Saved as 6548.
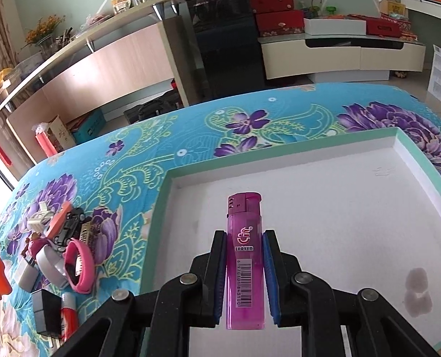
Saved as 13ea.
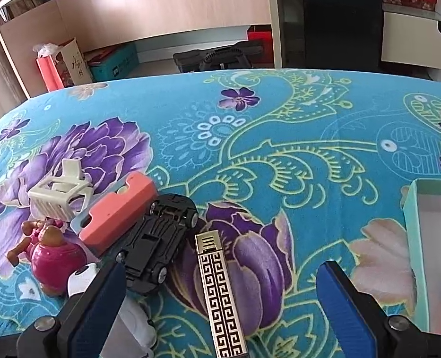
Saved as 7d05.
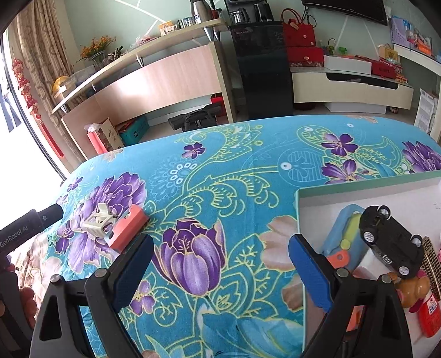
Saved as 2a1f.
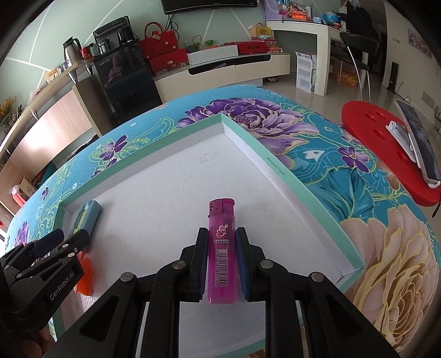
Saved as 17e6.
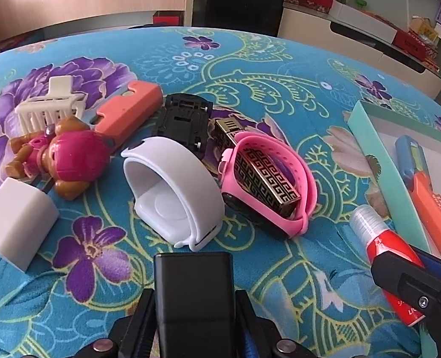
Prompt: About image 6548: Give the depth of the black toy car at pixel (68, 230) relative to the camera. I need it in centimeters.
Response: Roughly 24.6cm from the viewpoint.

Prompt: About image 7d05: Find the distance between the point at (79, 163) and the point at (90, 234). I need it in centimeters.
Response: Close to 143.1cm.

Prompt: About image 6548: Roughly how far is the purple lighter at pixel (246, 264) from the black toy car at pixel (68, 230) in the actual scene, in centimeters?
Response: Straight line: 26.6cm.

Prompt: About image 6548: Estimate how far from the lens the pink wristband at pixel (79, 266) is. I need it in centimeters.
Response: 20.3cm, roughly.

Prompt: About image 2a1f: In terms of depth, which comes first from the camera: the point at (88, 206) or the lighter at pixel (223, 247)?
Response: The lighter at pixel (223, 247) is in front.

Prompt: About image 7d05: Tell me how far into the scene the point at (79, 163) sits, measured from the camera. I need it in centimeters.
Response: About 120.0cm.

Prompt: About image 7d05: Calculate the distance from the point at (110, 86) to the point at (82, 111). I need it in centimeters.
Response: Roughly 32.8cm.

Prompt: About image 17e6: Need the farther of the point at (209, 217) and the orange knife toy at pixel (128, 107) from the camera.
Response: The orange knife toy at pixel (128, 107), by depth.

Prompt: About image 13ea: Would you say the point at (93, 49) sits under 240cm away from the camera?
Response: yep

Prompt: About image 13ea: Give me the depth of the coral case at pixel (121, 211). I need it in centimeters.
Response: I'd say 19.5cm.

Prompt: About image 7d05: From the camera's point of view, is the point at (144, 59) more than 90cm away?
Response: yep

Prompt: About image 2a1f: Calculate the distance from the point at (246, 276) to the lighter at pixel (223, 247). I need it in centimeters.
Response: That's roughly 4.0cm.

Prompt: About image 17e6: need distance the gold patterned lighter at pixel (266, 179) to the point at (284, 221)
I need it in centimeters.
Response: Roughly 2.8cm in a straight line.

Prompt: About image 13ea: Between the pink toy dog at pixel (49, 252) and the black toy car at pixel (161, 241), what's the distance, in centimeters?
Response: It comes to 7.5cm.

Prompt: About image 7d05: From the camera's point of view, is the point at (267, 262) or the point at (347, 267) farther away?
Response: The farther one is the point at (267, 262).

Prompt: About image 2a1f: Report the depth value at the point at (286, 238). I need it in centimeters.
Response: 12.8cm.

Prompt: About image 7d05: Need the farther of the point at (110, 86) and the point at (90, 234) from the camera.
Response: I think the point at (110, 86).

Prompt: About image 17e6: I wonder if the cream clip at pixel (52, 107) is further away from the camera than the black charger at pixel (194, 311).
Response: yep

